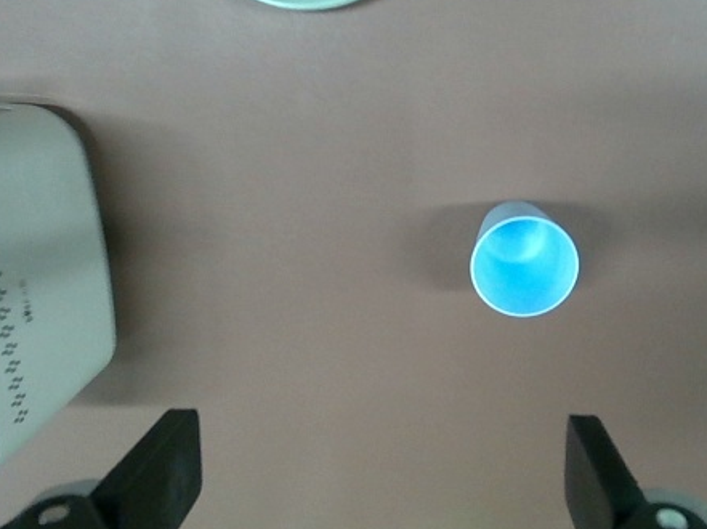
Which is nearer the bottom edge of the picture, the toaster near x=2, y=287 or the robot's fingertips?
the robot's fingertips
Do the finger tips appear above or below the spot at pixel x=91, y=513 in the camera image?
above
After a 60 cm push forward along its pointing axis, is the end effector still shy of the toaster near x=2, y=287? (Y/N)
N
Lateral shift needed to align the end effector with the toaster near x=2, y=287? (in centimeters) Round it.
left: 27 cm
